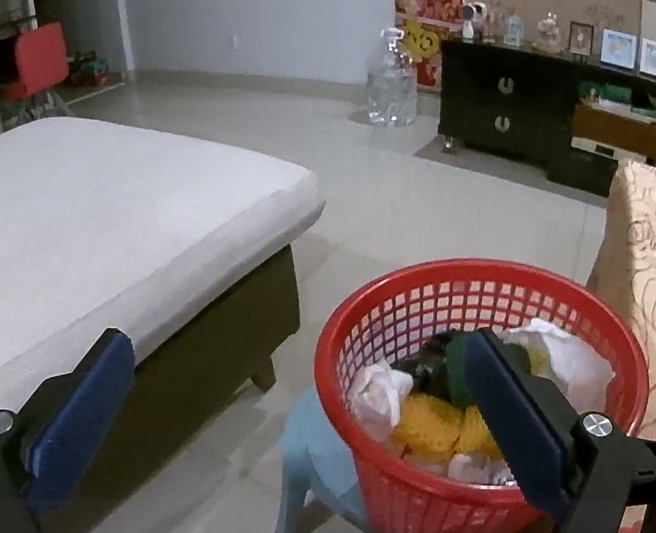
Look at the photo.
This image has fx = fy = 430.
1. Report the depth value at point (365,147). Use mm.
1674 millimeters
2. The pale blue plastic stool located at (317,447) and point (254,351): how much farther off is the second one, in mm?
205 millimeters
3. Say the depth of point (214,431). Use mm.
712 millimeters
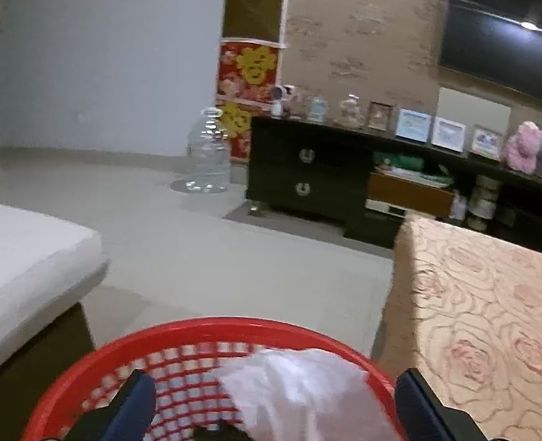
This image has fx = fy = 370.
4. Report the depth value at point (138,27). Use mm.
1972 millimeters
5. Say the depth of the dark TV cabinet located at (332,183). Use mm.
1468 millimeters
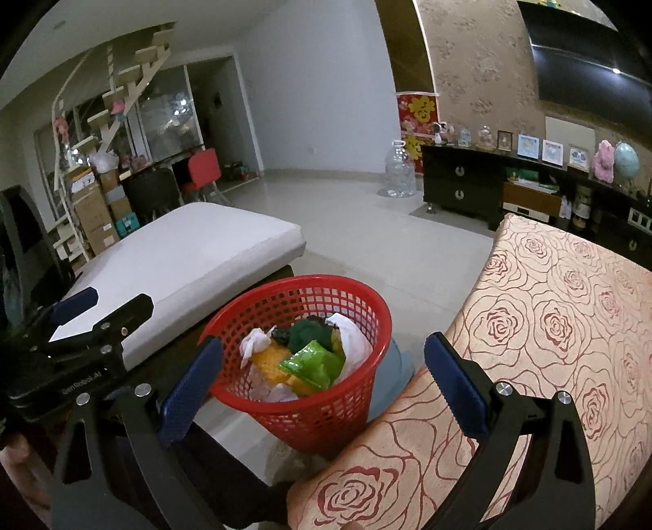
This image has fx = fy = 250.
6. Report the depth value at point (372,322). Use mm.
278 millimeters
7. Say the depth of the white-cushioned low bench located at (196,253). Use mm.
547 millimeters
